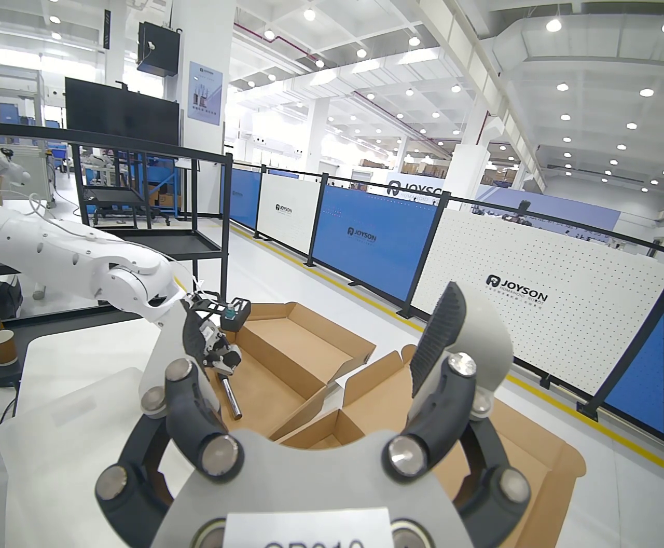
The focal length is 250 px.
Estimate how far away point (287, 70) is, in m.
4.466
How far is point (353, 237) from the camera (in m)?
2.434
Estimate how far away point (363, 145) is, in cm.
557.9
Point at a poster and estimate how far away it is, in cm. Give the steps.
Location: (204, 107)
Edges: (203, 121), (206, 67)
Span in pixels = √((206 - 203)² + (121 - 67)²) = 54 px
True span ≈ 54.6 cm
Distance = focal length × true span / span in pixels = 250 × 54.6 / 54 = 252.8 cm
